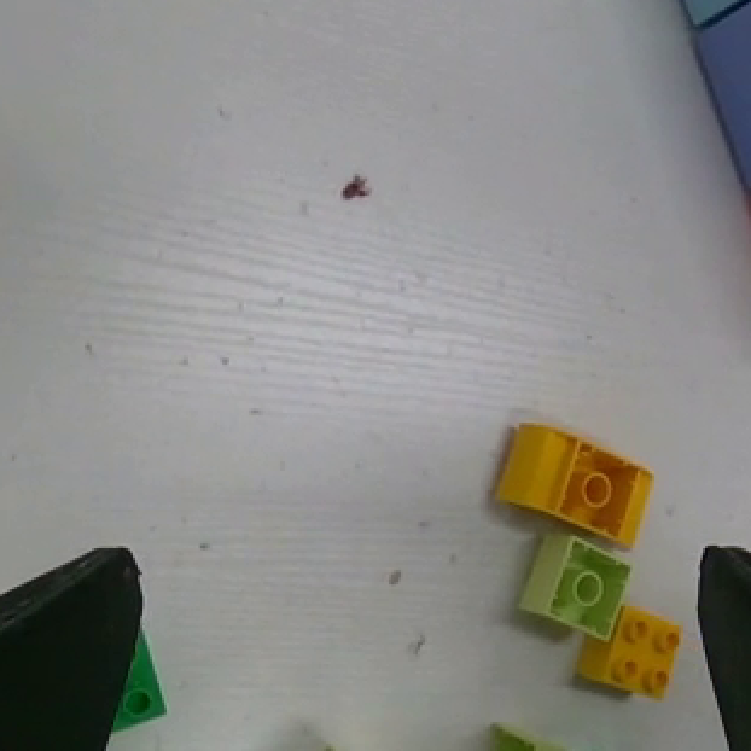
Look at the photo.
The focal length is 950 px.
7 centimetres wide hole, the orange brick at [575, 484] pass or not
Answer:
Yes
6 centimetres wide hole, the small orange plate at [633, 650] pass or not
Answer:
Yes
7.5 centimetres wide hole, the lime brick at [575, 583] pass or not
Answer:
Yes
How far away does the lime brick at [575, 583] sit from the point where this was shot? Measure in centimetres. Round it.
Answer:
36 centimetres
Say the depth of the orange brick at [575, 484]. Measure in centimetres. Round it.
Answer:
36 centimetres
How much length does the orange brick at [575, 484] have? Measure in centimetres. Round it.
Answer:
6 centimetres
